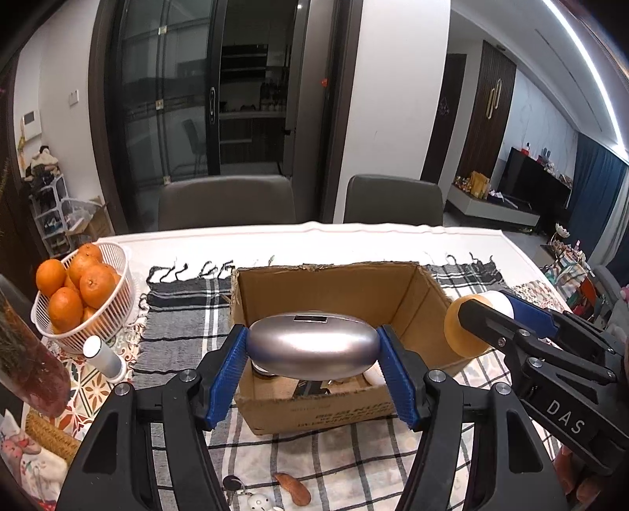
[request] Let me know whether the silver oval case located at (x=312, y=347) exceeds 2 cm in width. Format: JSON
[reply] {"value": true}
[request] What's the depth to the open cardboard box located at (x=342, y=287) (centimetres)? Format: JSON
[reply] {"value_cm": 29.4}
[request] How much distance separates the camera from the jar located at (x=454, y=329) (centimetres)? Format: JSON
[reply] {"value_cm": 13.2}
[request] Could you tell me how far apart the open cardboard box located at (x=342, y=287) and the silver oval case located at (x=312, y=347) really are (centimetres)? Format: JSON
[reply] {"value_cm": 20.2}
